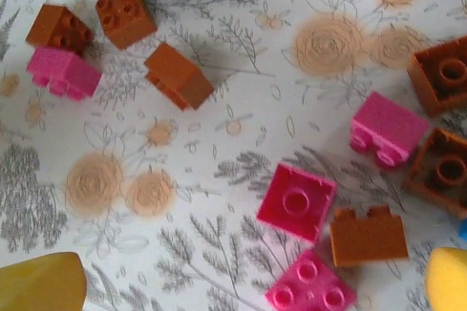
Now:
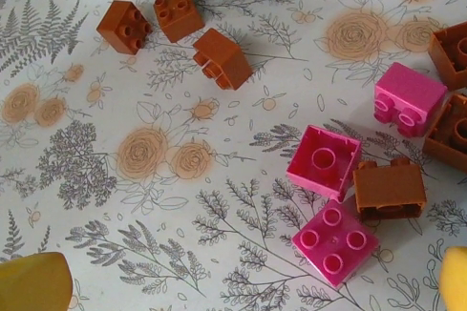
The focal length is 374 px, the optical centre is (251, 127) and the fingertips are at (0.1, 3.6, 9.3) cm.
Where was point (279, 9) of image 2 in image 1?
[241, 11]
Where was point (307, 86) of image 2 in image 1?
[275, 106]
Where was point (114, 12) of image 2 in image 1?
[44, 21]
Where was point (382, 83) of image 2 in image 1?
[359, 117]
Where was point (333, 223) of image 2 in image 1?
[309, 280]
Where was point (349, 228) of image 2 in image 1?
[325, 283]
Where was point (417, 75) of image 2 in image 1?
[397, 109]
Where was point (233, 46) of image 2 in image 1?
[190, 65]
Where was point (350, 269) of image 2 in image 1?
out of view
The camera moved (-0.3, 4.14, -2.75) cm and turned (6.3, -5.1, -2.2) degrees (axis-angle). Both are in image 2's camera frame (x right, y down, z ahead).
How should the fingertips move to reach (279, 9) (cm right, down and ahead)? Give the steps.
In image 1: (241, 11)
Lens distortion: small
Corrected for the turn = (241, 11) rotated by (-6.3, 5.1, 2.2) degrees = (278, 55)
Shift in y = 55 − 9 = 46 px
Pixels from centre = 55 − 127 = -72 px
Depth = (focal length × move down − pixels from centre × move ahead) ÷ shift = (374 × 4.14 − (-72) × (-2.75)) ÷ 46 = (1548.36 − 198) ÷ 46 = 1350.36 ÷ 46 = 29.4 cm
Right of the camera = (x − centre x) × depth ÷ focal length = (279 − 251) × 29.4 ÷ 374 = 2.2 cm
Down from the camera = (y − centre y) × depth ÷ focal length = (9 − 127) × 29.4 ÷ 374 = -9.3 cm
Offset = (right, down, depth) − fingertips = (2.2, -9.3, 29.4) − (0.1, 3.6, 9.3) = (2.1, -12.9, 20.1) cm
Between the fingers? no
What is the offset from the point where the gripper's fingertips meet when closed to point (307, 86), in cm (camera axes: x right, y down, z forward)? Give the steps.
In image 1: (275, 106)
Lens distortion: small
Corrected for the turn = (275, 106) rotated by (-6.3, 5.1, 2.2) degrees = (309, 149)
Shift in y = 149 − 86 = 63 px
Pixels from centre = 149 − 127 = 22 px
Depth = (focal length × move down − pixels from centre × move ahead) ÷ shift = (374 × 4.14 − 22 × (-2.75)) ÷ 63 = (1548.36 − (-60.5)) ÷ 63 = 1608.86 ÷ 63 = 25.5 cm
Right of the camera = (x − centre x) × depth ÷ focal length = (307 − 251) × 25.5 ÷ 374 = 3.8 cm
Down from the camera = (y − centre y) × depth ÷ focal length = (86 − 127) × 25.5 ÷ 374 = -2.8 cm
Offset = (right, down, depth) − fingertips = (3.8, -2.8, 25.5) − (0.1, 3.6, 9.3) = (3.7, -6.4, 16.2) cm
Between the fingers? no
